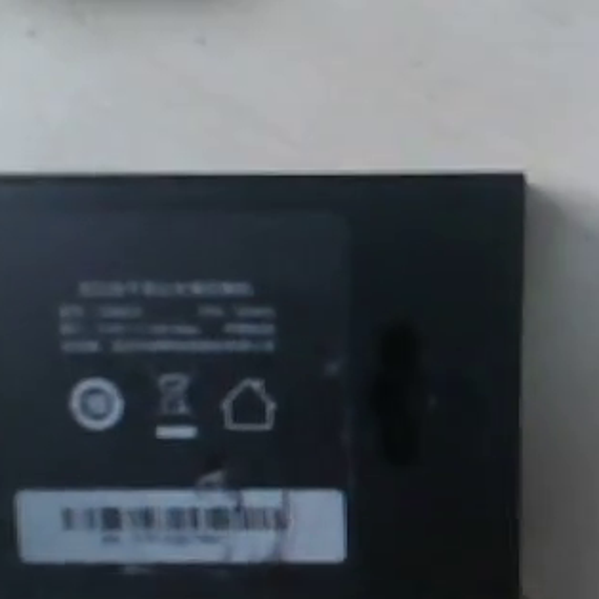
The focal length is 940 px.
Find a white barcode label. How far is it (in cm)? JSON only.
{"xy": [180, 529], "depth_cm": 11.4}
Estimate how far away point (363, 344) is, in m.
0.110
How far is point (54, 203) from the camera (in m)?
0.107
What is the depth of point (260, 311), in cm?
10.9
